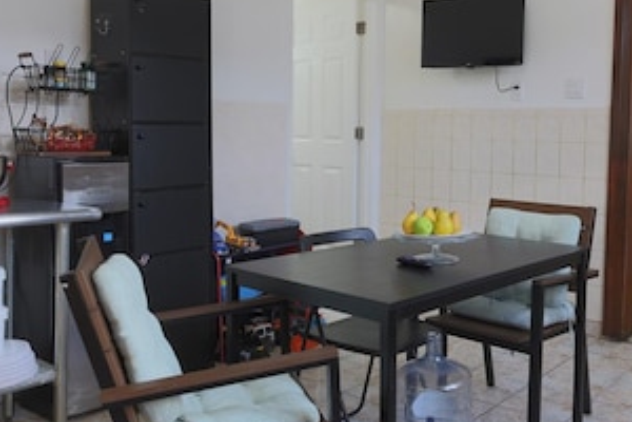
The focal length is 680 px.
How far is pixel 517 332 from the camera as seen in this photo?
2.53 metres

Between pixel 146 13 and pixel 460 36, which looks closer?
pixel 146 13

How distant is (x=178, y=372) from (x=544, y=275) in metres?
1.31

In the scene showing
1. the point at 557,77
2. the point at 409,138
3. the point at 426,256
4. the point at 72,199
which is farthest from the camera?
the point at 409,138

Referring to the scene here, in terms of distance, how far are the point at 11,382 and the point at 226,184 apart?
167cm

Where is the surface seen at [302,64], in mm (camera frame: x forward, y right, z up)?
(5214, -88, 1125)

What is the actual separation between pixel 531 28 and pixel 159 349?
10.2 ft

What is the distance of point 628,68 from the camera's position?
357 centimetres

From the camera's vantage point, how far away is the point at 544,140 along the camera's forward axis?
156 inches

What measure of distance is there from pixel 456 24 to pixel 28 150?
2.58 m

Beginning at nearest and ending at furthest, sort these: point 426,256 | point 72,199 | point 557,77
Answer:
point 426,256
point 72,199
point 557,77

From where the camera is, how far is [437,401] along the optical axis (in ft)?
7.71

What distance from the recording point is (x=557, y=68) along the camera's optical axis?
12.7 ft

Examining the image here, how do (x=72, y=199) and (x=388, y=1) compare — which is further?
(x=388, y=1)

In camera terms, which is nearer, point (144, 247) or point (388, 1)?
point (144, 247)

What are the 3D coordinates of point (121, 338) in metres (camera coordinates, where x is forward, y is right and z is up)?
(1.65, -0.43, -0.28)

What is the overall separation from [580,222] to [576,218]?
1.0 inches

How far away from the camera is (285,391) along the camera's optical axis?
1972 millimetres

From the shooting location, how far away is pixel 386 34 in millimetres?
4774

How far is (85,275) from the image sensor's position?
1.66 meters

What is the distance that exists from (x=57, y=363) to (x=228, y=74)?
185 cm

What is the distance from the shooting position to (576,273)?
8.16 ft

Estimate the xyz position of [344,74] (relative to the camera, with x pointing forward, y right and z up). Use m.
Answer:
(4.91, 0.22, 0.99)
